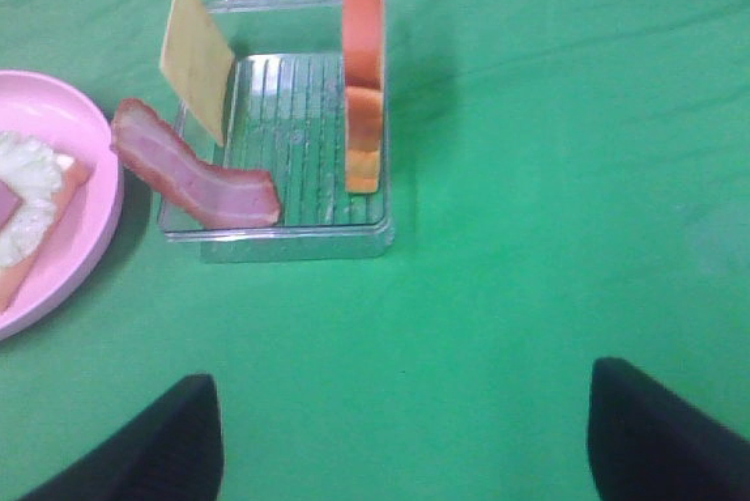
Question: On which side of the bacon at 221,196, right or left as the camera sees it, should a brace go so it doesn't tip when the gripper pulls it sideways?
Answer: right

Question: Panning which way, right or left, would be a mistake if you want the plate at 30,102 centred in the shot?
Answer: right

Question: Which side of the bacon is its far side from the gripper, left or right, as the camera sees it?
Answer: left

